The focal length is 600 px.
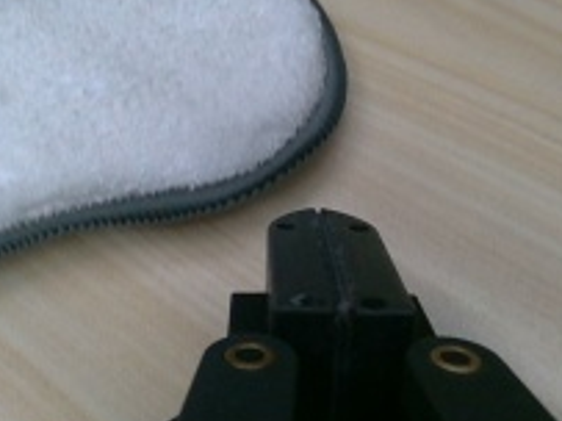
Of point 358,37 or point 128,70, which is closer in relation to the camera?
point 128,70

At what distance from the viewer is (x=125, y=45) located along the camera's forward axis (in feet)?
0.470

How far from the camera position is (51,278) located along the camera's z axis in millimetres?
134

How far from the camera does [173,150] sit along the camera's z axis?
0.435 ft

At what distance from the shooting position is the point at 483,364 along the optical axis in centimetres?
6.9

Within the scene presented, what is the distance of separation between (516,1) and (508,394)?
5.59 inches

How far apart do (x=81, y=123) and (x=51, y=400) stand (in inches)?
2.36

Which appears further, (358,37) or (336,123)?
(358,37)

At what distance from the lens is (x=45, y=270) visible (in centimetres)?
13.5

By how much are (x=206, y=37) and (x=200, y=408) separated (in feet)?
0.345

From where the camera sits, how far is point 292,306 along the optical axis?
76 millimetres

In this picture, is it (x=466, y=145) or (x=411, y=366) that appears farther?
(x=466, y=145)

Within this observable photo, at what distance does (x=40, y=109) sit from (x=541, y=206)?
0.118m

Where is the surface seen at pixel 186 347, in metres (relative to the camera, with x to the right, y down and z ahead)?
(-0.020, 0.029, 0.127)

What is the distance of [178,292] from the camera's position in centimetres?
13.3

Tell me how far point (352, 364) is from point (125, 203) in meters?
0.073

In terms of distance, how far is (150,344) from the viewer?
0.128m

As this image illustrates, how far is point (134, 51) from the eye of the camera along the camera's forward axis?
0.468ft

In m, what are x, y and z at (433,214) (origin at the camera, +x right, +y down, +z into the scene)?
(0.035, 0.001, 0.142)

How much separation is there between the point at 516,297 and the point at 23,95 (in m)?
0.119

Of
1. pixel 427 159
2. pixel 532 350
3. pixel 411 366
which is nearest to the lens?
pixel 411 366

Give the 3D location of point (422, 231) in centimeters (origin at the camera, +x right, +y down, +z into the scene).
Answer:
(3.2, 0.5, 14.0)

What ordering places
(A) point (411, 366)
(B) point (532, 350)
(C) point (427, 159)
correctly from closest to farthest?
(A) point (411, 366)
(B) point (532, 350)
(C) point (427, 159)
